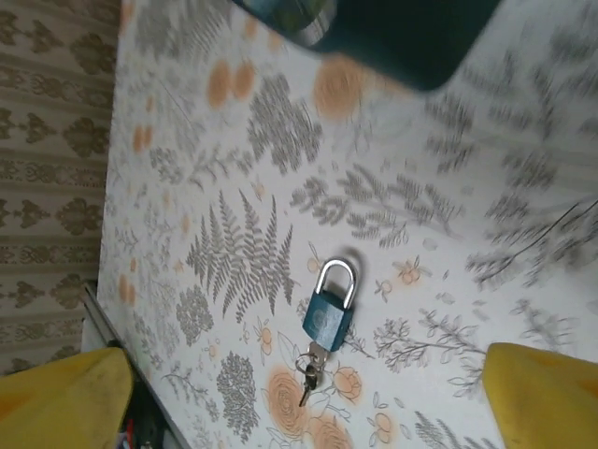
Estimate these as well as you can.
1. How far must you still advance to be level with the little padlock at x=329, y=309? Tell me briefly.
Estimated 8.5 cm.
2. Measure the sideways offset of the little padlock at x=329, y=309 from the jaws. Tell me briefly.
About 1.4 cm right, I think.
